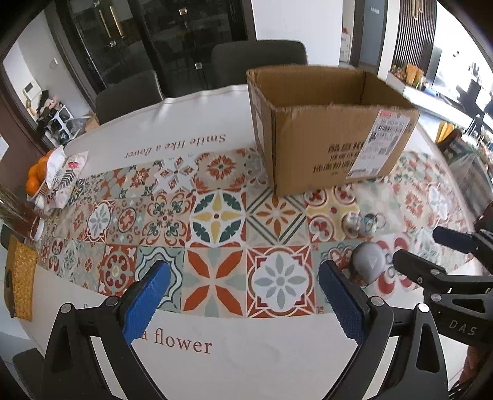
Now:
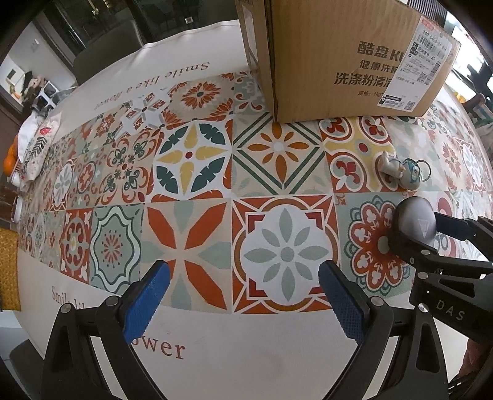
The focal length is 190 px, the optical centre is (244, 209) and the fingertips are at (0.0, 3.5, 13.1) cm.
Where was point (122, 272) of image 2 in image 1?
[166, 294]
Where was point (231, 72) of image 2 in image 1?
[243, 147]
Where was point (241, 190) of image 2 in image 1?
[252, 242]
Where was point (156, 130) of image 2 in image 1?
[189, 193]
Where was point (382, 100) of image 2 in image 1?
[350, 173]
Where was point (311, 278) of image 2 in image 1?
[295, 295]
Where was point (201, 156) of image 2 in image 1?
[225, 218]
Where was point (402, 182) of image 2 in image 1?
[360, 232]
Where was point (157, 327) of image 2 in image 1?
[191, 331]
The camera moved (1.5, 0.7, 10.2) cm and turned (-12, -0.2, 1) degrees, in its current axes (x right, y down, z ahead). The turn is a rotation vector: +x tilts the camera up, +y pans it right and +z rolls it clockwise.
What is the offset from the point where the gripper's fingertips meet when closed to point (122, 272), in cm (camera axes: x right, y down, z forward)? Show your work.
Same point in image 1: (166, 294)
Lens distortion: too large to triangulate
Estimated depth ≈ 16.0 cm
Right of the camera ≈ -12.7 cm
Down from the camera ≈ 6.6 cm
From the fingertips = (right, down, depth) − fingertips = (-12.7, 6.6, 16.0) − (0.0, 3.5, 13.1) = (-12.7, 3.1, 2.9) cm
Is that point where the fingertips would close? no
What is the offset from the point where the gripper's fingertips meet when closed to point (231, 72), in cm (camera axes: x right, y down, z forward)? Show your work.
Same point in image 1: (243, 147)
Lens distortion: too large to triangulate
Estimated depth ≈ 22.0 cm
Right of the camera ≈ -1.9 cm
Down from the camera ≈ -19.7 cm
From the fingertips = (right, down, depth) − fingertips = (-1.9, -19.7, 22.0) − (0.0, 3.5, 13.1) = (-1.9, -23.2, 8.9) cm
Is that point where the fingertips would close? no
